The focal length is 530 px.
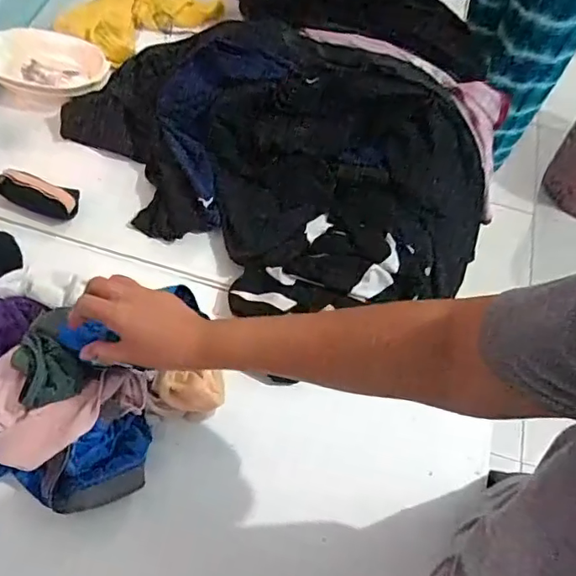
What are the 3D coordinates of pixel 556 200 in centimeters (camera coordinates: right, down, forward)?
(77.7, -25.0, 168.3)

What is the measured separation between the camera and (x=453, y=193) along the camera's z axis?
76.7 cm

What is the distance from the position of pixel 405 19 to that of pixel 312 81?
644mm

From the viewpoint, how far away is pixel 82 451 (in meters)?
0.491

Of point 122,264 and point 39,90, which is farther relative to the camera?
point 39,90

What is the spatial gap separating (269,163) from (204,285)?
0.193 metres

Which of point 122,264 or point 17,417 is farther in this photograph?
point 122,264

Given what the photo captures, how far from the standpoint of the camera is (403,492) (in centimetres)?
55.9

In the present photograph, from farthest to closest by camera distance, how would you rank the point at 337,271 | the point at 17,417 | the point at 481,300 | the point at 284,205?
1. the point at 284,205
2. the point at 337,271
3. the point at 17,417
4. the point at 481,300

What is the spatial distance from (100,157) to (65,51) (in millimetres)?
184

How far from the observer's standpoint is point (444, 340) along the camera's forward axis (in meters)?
0.370

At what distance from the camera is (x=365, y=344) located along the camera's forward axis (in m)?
0.392

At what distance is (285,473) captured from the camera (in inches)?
21.94

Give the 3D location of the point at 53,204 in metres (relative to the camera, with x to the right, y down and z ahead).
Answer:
(-0.306, -0.108, 0.671)

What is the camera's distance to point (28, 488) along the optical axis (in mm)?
499

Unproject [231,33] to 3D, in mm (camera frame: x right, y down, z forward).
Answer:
(-84, -357, 773)

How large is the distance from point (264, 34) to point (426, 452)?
587mm

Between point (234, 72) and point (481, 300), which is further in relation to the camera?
point (234, 72)

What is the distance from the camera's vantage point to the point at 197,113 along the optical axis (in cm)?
72.5

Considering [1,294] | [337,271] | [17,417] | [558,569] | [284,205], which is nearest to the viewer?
[558,569]

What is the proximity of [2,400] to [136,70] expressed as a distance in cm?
52.4

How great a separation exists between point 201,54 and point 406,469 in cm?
59.4

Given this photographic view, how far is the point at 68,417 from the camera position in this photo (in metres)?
0.490
